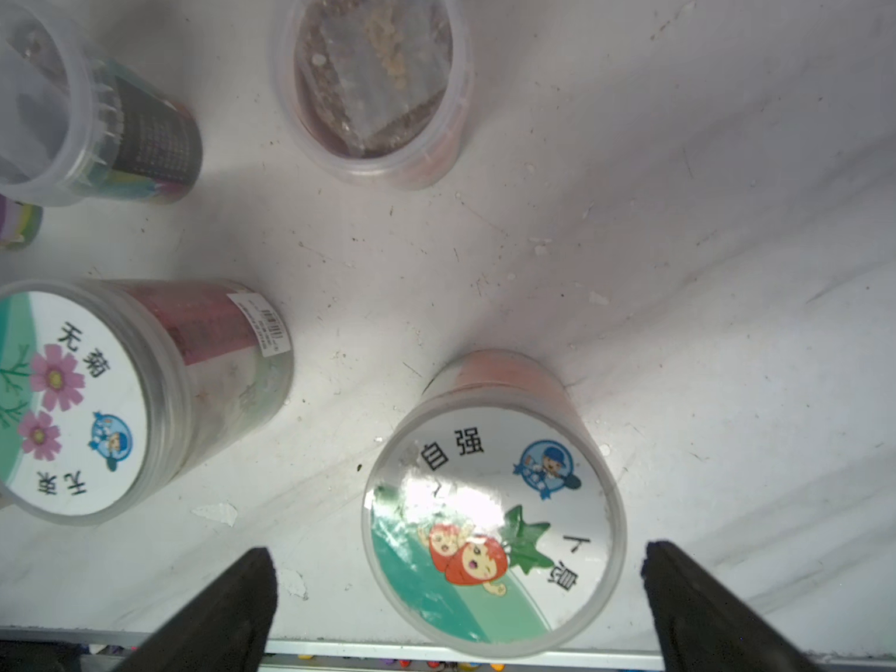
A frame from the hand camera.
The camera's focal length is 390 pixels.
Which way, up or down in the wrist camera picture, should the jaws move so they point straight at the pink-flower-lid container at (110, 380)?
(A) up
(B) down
A
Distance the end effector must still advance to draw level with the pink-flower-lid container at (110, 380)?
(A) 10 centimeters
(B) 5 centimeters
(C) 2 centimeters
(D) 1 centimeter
B
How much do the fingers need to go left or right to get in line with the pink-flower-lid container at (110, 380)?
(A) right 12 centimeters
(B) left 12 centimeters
B
